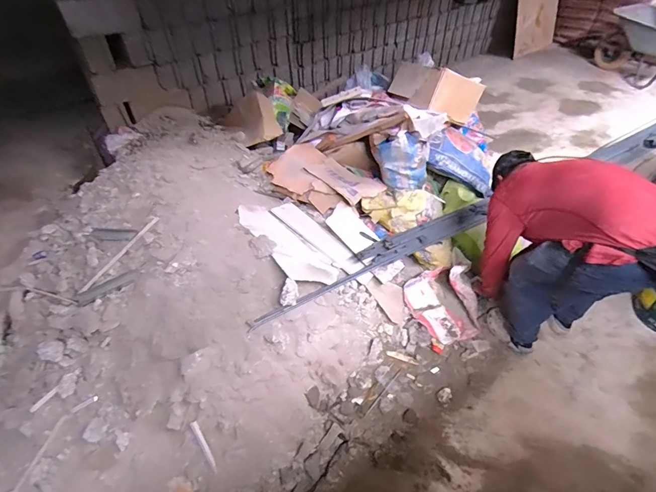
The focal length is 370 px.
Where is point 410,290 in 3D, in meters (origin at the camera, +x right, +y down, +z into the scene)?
(0.409, 0.220, 1.817)

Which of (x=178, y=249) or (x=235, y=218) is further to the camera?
(x=235, y=218)

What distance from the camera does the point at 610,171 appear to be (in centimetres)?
119.2

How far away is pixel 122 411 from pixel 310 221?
112.4 cm

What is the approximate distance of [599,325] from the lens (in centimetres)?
175.8

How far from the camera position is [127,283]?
133.0 centimetres

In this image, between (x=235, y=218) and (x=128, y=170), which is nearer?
(x=235, y=218)

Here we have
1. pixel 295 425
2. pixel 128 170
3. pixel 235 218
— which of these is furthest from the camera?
pixel 128 170

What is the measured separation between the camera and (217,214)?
1.52 m

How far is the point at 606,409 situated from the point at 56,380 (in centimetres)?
211.1

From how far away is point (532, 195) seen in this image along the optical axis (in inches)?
54.16

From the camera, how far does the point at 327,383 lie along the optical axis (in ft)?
4.91

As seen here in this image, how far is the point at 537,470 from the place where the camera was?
1.34 m

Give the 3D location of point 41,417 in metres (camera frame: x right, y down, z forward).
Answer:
(-0.988, 0.591, 1.264)

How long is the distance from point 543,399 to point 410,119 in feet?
4.34

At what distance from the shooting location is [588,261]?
1143mm

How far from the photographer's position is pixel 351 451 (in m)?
1.41

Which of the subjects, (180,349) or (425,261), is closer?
(180,349)

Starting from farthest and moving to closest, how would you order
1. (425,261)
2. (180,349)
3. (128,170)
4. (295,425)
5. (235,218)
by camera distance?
1. (425,261)
2. (128,170)
3. (235,218)
4. (295,425)
5. (180,349)

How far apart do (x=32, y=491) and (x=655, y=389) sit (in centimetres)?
239.3

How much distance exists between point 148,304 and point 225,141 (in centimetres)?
125.5

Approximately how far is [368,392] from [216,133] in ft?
5.78

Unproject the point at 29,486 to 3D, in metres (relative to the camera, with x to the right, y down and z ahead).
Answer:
(-1.005, 0.810, 1.235)
